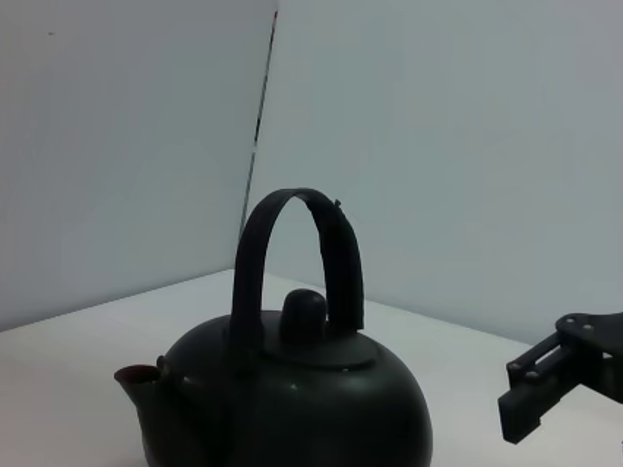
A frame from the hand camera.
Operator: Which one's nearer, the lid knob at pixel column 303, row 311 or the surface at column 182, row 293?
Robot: The nearer one is the lid knob at pixel column 303, row 311.
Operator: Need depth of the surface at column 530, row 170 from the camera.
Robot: 818 millimeters.
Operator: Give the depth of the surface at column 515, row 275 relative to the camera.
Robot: Maybe 832 millimeters.
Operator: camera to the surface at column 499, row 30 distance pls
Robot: Depth: 814 millimeters.
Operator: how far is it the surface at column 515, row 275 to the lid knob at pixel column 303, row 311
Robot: Estimated: 464 millimeters.
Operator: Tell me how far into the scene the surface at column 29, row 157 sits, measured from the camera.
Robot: It's roughly 601 millimeters from the lens.
